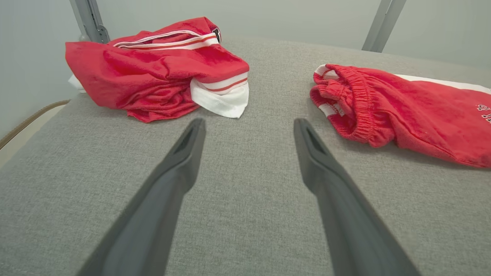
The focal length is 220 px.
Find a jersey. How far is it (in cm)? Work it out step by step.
Pixel: (156, 70)
Edges: (72, 74), (249, 66)
Apparent span = sqrt((249 - 72)**2 + (74 - 66)**2) = 177 px
Real span ~ 20.3 cm
Distance = focal length * real span / apparent span = 220 * 20.3 / 177 = 25.2 cm
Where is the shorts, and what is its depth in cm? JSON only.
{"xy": [406, 116], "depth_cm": 23.0}
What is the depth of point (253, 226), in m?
0.187
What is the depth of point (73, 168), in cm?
21.5
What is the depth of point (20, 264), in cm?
16.4
